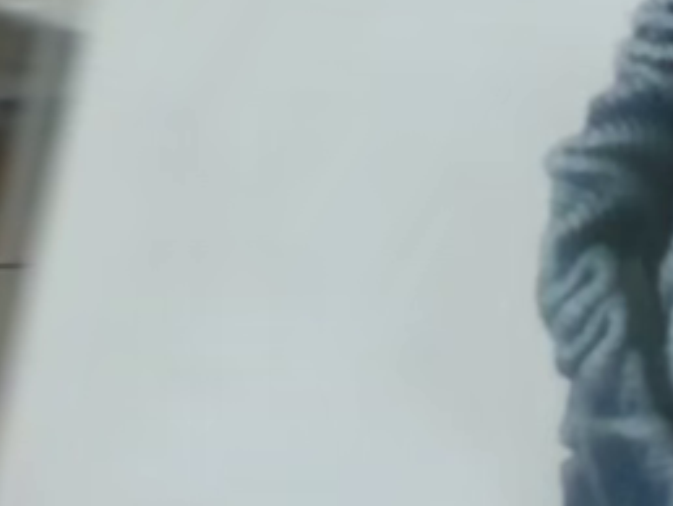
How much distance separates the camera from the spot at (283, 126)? 604 millimeters
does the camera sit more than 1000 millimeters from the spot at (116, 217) no
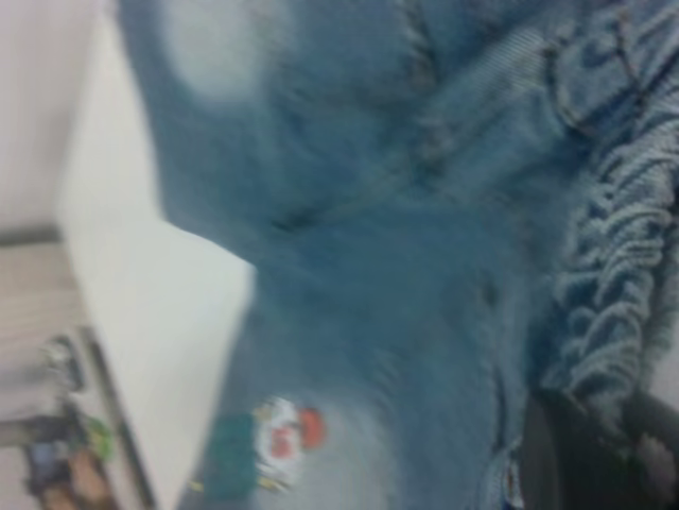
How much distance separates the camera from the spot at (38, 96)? 752 millimeters
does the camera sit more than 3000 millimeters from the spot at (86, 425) no
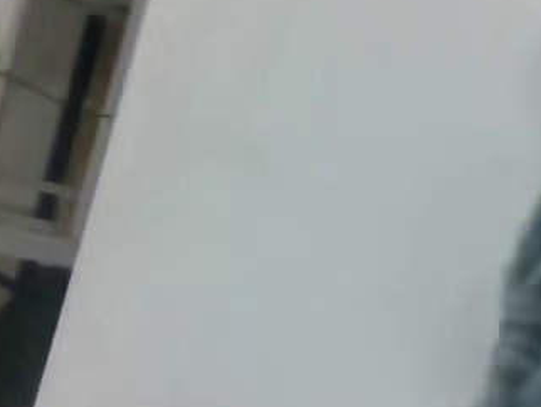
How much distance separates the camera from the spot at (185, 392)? 539 millimeters
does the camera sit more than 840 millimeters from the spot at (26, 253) yes
